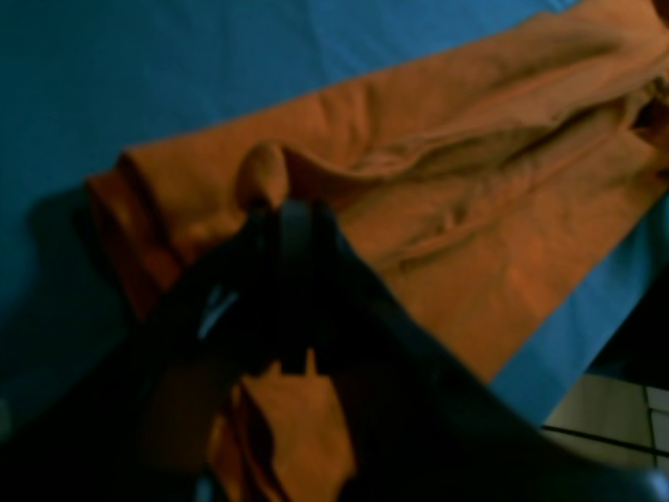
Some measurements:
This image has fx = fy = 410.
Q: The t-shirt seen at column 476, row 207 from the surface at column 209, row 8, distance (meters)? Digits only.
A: 0.156
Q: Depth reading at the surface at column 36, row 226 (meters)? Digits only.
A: 0.106
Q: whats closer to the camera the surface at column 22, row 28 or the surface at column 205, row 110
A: surface at column 22, row 28
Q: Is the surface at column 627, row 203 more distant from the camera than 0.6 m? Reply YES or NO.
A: NO.
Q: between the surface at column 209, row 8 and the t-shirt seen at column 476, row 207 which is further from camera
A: t-shirt seen at column 476, row 207
